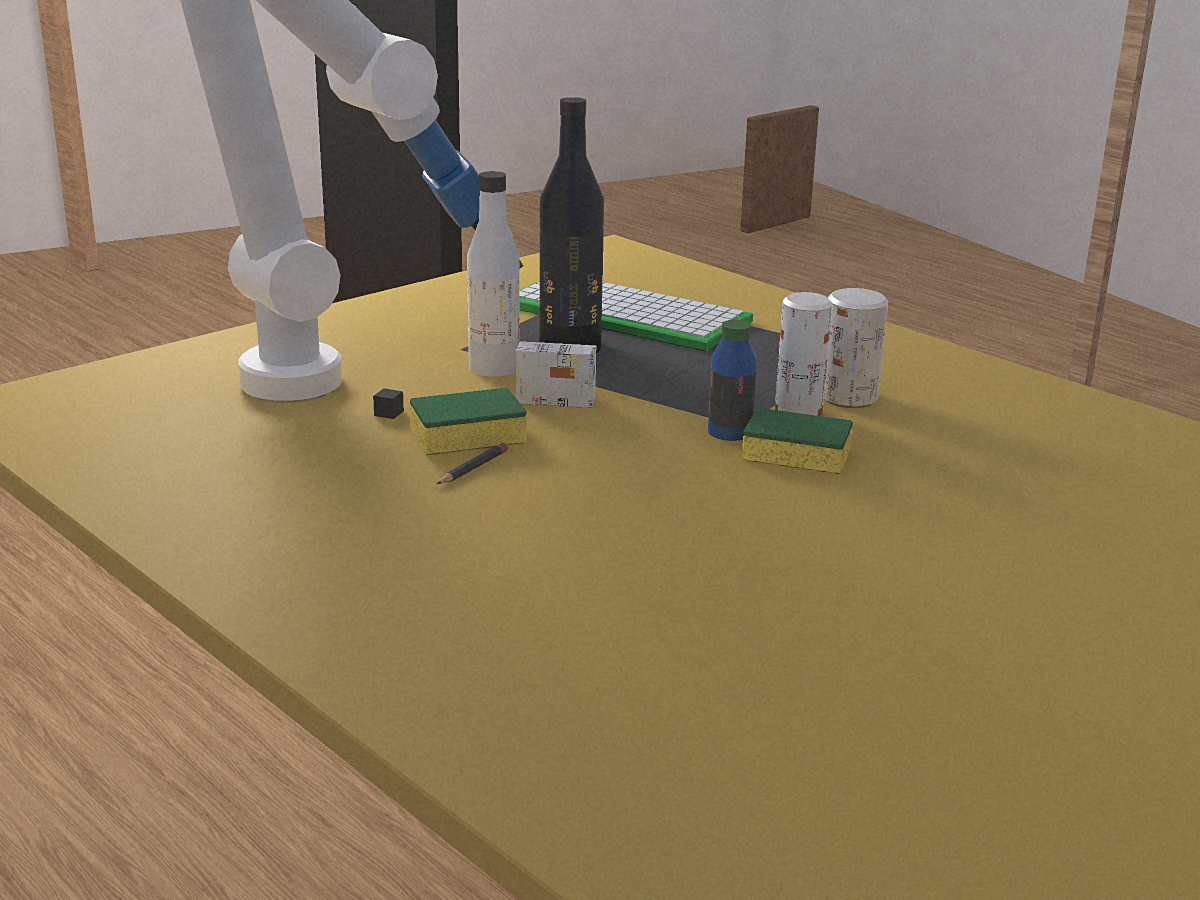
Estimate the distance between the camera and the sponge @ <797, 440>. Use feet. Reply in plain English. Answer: Relative to the camera, the sponge @ <797, 440> sits at a depth of 5.0 feet.
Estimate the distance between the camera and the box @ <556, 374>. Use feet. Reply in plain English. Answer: Relative to the camera, the box @ <556, 374> sits at a depth of 5.4 feet.
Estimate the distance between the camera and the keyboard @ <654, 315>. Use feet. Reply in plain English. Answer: Relative to the camera, the keyboard @ <654, 315> sits at a depth of 6.2 feet.
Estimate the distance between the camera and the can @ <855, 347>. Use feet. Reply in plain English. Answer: Relative to the camera, the can @ <855, 347> sits at a depth of 5.4 feet.
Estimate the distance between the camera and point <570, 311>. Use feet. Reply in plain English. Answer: Relative to the camera, point <570, 311> sits at a depth of 5.8 feet.
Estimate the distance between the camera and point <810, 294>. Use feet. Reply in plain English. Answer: Relative to the camera, point <810, 294> sits at a depth of 5.3 feet.
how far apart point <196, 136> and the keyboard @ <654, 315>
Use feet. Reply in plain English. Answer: The distance separating point <196, 136> and the keyboard @ <654, 315> is roughly 11.0 feet.
